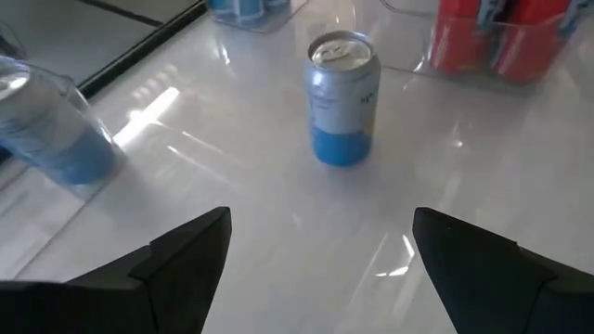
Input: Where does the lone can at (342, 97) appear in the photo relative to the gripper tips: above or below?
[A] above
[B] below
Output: [A] above
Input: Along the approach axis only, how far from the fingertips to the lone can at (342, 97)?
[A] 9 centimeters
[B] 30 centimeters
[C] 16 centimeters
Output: [C] 16 centimeters
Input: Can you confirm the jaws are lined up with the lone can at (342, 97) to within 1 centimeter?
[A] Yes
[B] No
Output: [B] No
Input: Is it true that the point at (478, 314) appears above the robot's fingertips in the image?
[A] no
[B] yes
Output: [A] no
